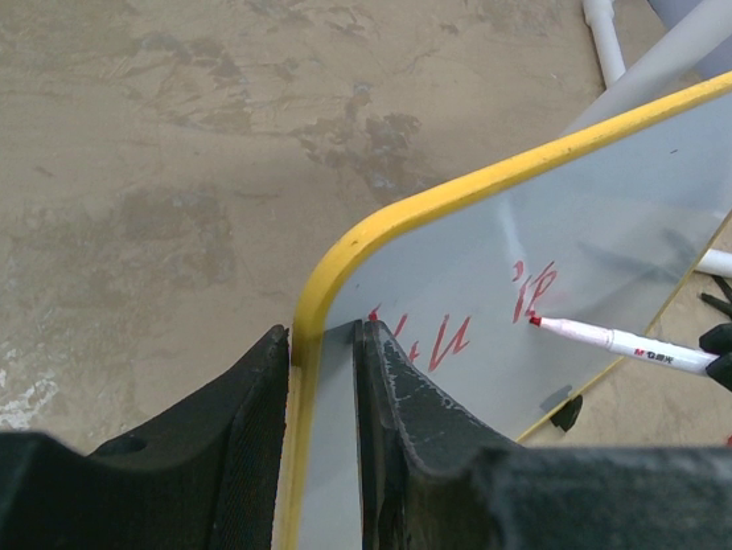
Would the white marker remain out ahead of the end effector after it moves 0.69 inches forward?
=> yes
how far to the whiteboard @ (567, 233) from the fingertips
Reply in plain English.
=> I estimate 4.2 inches.
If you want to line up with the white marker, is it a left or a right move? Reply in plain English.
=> Going by the photo, right.
